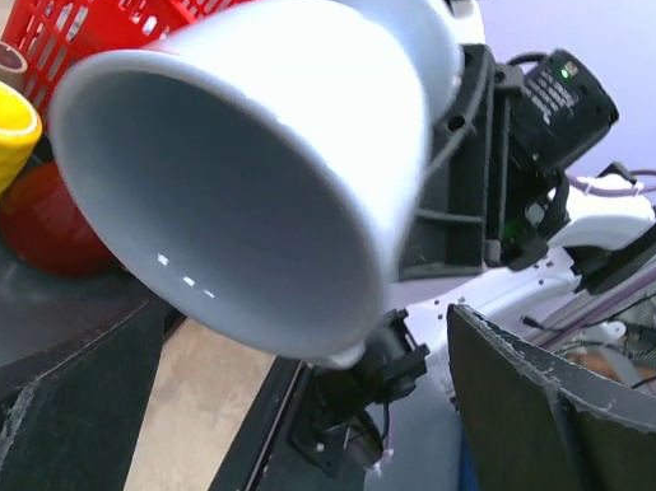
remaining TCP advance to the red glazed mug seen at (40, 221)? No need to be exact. About 8 inches
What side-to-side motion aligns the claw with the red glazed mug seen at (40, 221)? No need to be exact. 10 inches left
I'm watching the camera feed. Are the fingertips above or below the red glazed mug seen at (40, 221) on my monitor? Below
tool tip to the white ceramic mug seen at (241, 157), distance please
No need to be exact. About 2 inches
